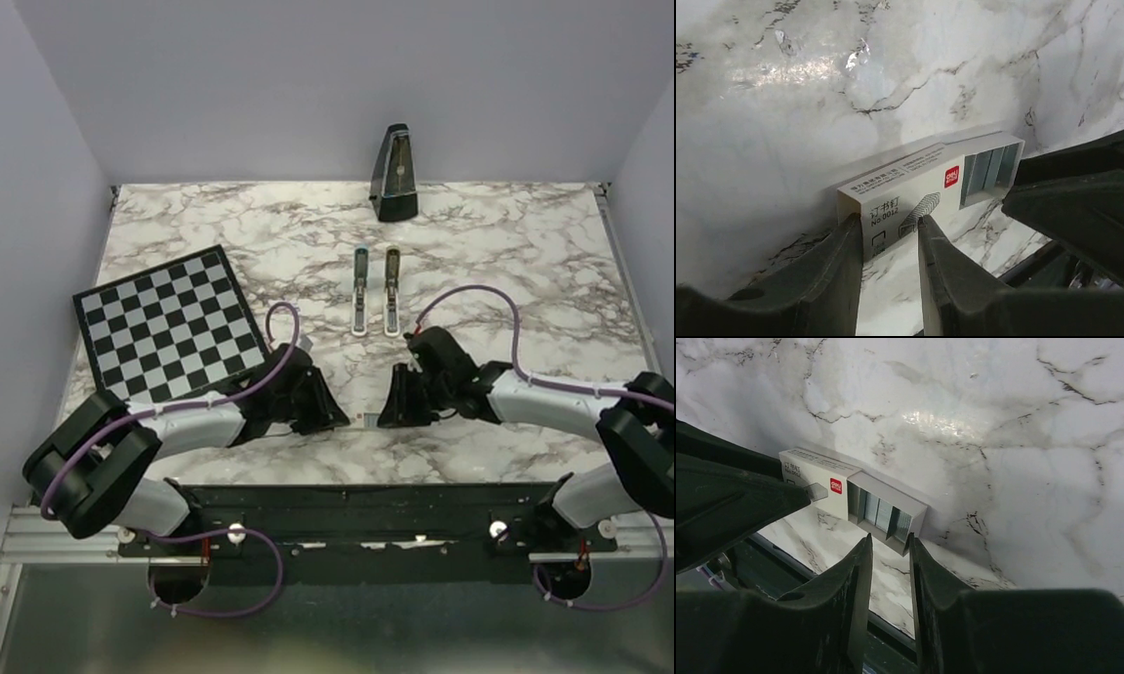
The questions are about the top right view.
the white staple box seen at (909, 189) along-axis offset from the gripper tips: 0.3 inches
